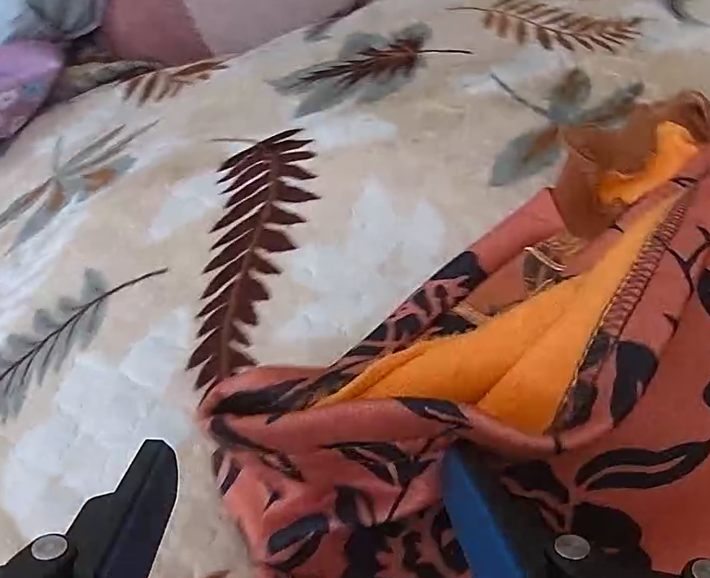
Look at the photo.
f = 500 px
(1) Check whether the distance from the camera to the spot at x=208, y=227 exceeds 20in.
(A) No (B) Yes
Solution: A
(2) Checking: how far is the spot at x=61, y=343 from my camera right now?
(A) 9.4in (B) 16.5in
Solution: A
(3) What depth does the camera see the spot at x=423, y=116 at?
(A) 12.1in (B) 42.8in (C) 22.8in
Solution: A
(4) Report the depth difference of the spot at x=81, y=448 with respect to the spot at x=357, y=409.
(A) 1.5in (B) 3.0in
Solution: B
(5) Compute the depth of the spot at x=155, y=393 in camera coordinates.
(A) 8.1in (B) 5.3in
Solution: A
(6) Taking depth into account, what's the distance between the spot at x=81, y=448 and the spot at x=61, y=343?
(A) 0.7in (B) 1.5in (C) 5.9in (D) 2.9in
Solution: D
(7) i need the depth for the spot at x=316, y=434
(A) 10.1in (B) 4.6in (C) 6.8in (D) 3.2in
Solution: B
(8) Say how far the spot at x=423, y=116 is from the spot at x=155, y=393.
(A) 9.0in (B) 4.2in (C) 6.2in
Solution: A
